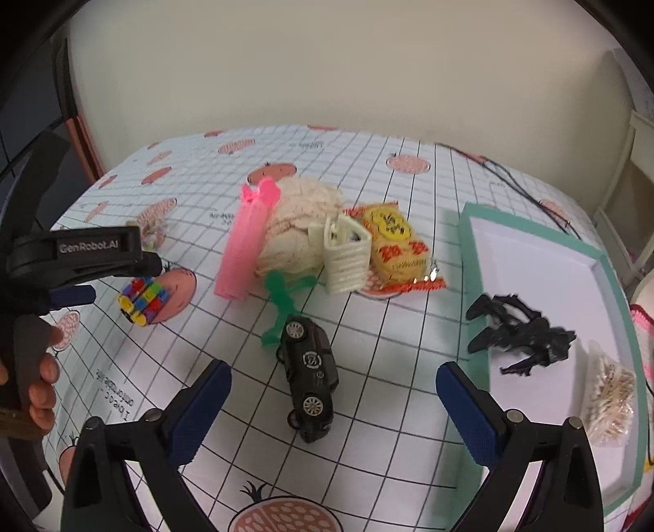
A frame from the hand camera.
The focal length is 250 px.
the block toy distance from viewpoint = 16.0 cm
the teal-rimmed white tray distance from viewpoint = 17.7 cm
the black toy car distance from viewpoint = 12.3 cm
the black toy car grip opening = 2.8 cm
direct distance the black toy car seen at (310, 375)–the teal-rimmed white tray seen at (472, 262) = 14.9 cm
